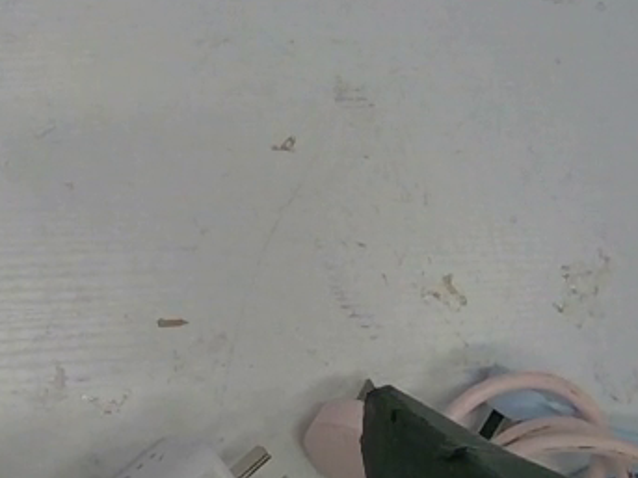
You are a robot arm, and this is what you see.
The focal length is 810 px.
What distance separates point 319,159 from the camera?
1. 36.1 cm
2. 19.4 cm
1. 36.1 cm

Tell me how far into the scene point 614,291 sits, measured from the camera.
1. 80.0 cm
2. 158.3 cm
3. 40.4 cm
3. 40.4 cm

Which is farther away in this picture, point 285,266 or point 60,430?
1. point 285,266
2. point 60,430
1. point 285,266

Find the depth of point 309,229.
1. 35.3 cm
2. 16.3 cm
1. 35.3 cm

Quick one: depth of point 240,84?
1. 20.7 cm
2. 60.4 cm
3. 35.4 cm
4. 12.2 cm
3. 35.4 cm

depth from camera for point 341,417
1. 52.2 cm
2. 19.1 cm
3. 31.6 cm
3. 31.6 cm

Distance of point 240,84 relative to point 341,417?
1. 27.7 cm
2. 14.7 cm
2. 14.7 cm

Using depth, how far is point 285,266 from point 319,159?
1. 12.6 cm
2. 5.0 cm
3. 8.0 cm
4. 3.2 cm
2. 5.0 cm

